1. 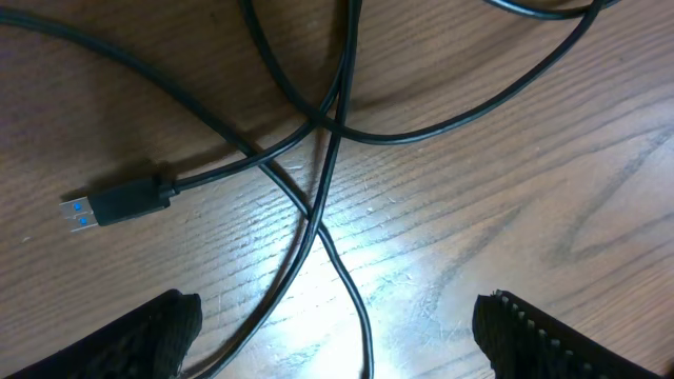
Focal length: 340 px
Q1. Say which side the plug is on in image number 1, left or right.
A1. left

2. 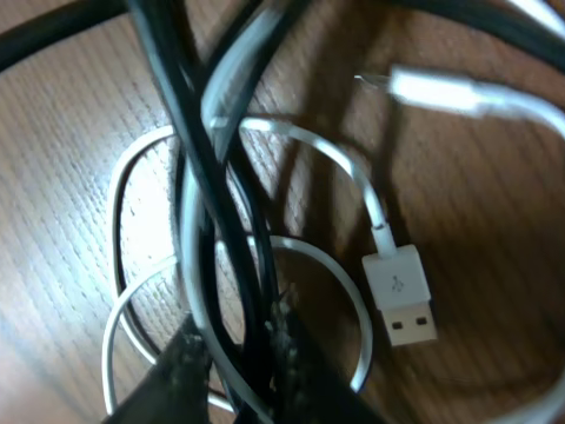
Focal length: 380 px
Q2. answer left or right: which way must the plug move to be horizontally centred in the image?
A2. left

